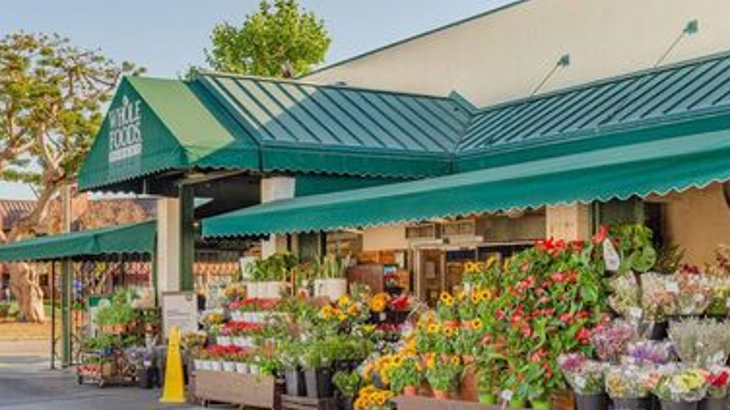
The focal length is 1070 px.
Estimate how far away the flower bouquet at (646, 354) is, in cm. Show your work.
Opposite edges: (625, 355), (674, 355)
Physical span ≈ 39.9 cm
Apparent span = 674 - 625 = 49 px
Distance = focal length * physical span / apparent span = 1070 * 39.9 / 49 = 871.3 cm
